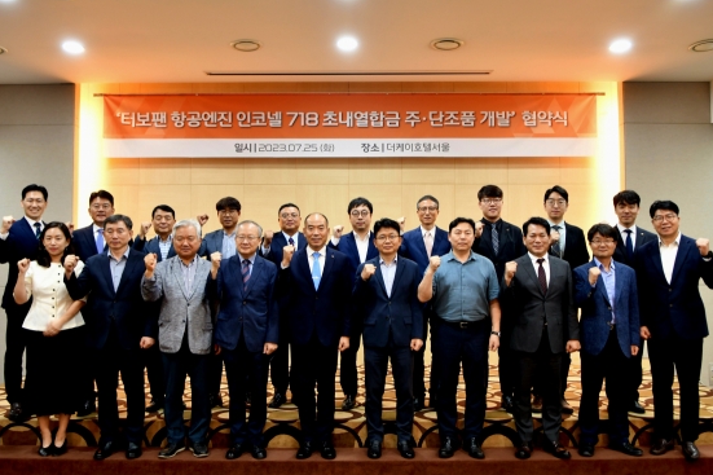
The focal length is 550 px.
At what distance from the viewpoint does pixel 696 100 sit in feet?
20.4

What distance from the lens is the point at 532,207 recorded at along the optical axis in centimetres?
642

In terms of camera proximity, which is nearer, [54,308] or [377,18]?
[54,308]

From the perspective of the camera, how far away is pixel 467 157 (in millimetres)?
6355

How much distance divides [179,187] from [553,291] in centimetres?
449

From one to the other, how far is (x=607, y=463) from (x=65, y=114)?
6201 millimetres

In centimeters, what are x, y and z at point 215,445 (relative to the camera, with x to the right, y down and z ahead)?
(-98, 144, 379)

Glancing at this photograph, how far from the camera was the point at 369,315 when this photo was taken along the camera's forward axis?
3552 mm

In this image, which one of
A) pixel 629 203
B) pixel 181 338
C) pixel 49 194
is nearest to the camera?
pixel 181 338

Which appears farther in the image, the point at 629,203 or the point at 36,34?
the point at 36,34

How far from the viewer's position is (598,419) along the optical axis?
3664 mm

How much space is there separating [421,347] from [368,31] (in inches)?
112

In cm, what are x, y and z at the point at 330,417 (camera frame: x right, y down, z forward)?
(-17, 118, 360)

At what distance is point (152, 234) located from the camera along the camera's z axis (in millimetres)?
6482

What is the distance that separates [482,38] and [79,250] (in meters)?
3.85

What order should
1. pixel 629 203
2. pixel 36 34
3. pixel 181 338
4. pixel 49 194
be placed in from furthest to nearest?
pixel 49 194, pixel 36 34, pixel 629 203, pixel 181 338

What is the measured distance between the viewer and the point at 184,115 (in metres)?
6.23

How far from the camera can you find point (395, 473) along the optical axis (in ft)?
11.6

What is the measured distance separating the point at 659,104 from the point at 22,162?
7.11 m

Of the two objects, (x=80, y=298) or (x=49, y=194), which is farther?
(x=49, y=194)

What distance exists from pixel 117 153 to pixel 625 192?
17.0ft

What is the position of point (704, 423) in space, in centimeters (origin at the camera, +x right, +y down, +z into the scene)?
(250, 134, 397)

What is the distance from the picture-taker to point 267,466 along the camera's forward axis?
11.6ft
